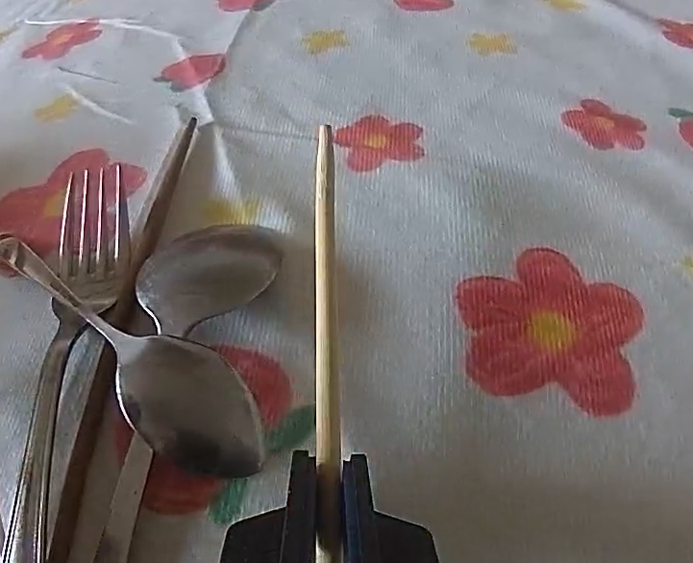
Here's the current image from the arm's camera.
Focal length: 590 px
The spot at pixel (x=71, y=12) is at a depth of 358 mm.
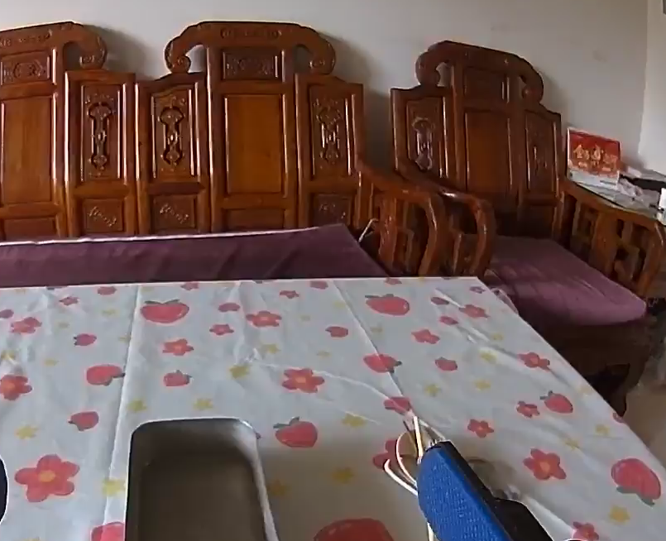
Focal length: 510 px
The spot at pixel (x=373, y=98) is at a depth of 1629 mm.
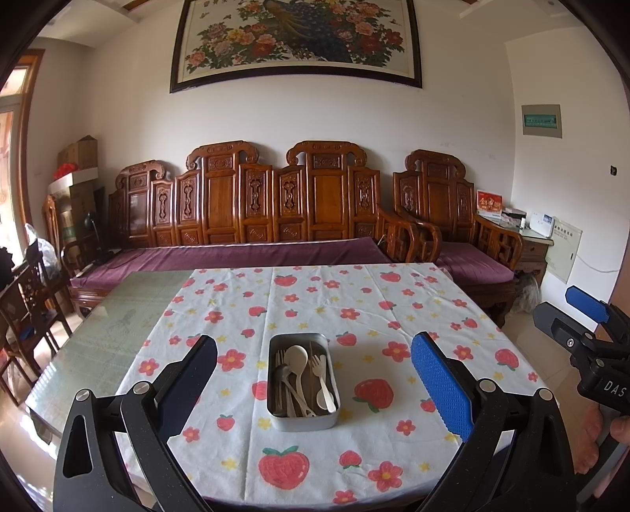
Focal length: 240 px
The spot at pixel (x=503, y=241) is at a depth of 1234 mm.
